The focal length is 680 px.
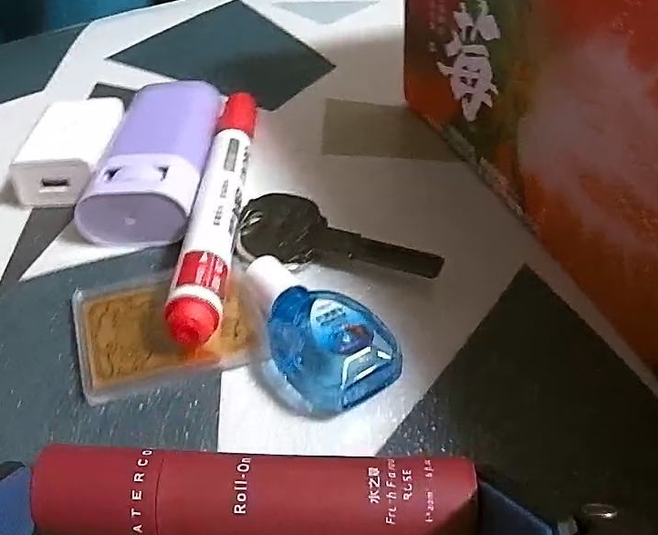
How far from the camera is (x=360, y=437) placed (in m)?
0.182

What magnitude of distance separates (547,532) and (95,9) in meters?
0.459

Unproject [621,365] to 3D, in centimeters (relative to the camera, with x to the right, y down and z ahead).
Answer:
(9.2, 2.9, 19.9)

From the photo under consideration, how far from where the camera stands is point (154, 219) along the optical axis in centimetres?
23.5

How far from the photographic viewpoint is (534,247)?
241mm

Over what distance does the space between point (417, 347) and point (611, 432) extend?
64 mm

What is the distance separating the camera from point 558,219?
8.90 inches

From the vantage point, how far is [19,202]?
0.855 feet

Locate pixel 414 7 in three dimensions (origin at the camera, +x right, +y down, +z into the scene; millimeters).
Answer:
(38, -110, 274)

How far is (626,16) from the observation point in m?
0.163

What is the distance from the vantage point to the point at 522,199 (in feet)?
0.805

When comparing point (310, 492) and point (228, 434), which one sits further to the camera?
point (228, 434)

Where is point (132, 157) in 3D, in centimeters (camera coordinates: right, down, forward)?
(-7.1, -4.1, 24.2)

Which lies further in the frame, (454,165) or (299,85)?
(299,85)

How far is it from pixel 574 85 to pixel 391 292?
0.293 ft

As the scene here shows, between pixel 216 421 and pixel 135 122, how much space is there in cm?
13.7

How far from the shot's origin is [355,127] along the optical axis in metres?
0.304

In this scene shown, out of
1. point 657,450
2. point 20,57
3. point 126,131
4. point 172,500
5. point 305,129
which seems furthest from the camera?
point 20,57

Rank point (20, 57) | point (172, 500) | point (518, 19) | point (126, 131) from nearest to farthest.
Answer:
point (172, 500), point (518, 19), point (126, 131), point (20, 57)

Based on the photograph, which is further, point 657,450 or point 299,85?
point 299,85

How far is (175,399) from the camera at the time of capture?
19.1cm

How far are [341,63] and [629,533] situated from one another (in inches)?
12.07
